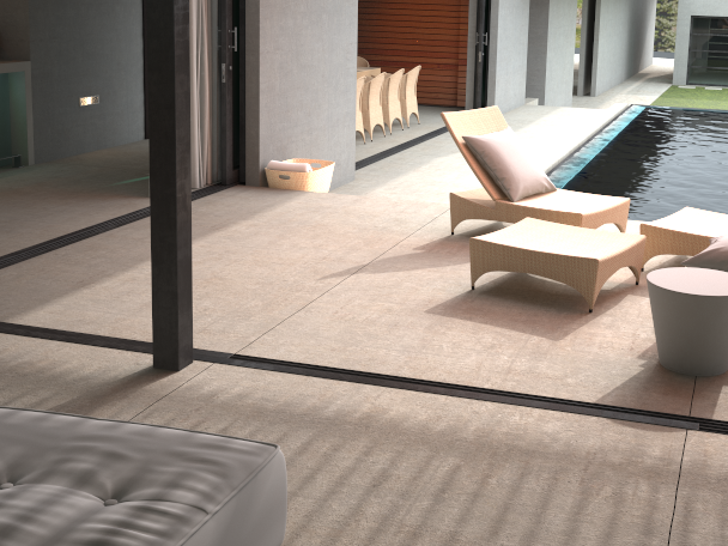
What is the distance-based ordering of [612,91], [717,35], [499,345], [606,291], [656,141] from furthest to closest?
[717,35]
[612,91]
[656,141]
[606,291]
[499,345]

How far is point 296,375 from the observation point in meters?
4.55

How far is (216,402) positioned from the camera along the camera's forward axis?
168 inches

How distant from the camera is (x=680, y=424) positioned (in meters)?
4.06

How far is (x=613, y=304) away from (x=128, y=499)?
11.7ft

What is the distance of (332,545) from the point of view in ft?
10.5

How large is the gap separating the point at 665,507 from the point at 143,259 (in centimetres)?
388

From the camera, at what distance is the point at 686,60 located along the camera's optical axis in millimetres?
31177

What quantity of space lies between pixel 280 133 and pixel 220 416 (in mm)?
5185

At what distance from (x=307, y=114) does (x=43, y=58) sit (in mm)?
2337

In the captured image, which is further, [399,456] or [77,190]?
[77,190]

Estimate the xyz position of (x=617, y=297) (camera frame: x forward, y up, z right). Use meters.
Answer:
(5.79, -0.14, 1.40)

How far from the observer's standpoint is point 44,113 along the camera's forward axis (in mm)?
9508

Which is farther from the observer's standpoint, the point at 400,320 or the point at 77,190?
the point at 77,190

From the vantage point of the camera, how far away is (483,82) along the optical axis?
16.3 meters

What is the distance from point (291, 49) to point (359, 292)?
383 centimetres

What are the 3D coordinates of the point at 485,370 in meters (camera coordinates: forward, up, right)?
(4.68, -0.43, 0.54)

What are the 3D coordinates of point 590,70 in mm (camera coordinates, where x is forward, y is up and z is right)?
(27746, 5439, 6086)

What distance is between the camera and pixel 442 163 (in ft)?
39.2

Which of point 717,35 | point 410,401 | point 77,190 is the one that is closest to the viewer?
point 410,401

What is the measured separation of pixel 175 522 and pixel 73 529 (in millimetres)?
221

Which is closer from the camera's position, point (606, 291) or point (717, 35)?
point (606, 291)

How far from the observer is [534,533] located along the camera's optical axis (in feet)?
10.7
